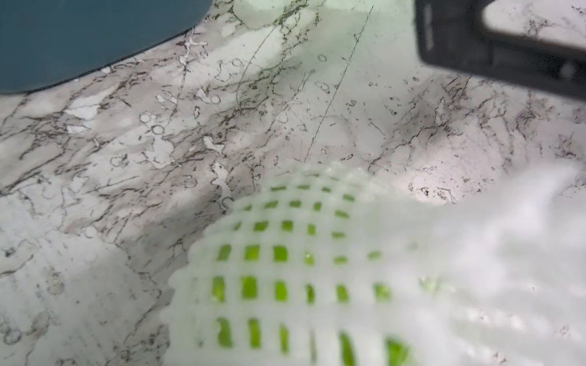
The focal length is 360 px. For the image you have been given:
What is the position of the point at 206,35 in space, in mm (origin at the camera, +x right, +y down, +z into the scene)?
(-46, -76, 209)

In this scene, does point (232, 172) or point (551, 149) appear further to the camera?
point (551, 149)

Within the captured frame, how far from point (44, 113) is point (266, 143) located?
94 mm

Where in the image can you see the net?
(355, 300)

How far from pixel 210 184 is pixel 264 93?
61 millimetres

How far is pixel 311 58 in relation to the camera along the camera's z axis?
0.726 ft

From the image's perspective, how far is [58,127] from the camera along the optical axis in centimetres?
16.3

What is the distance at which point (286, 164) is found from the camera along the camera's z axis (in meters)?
0.181

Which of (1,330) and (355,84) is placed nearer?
(1,330)

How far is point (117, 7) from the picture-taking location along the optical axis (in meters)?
0.157

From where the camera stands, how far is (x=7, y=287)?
13.1 centimetres

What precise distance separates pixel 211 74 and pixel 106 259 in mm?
101

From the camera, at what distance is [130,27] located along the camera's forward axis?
170 millimetres

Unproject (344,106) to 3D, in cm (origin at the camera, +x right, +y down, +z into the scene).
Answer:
(3.1, -4.0, 20.9)

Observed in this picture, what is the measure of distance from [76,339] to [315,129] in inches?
5.30

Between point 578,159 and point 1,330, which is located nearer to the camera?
point 1,330

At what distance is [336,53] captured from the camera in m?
0.229

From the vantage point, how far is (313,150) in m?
0.190
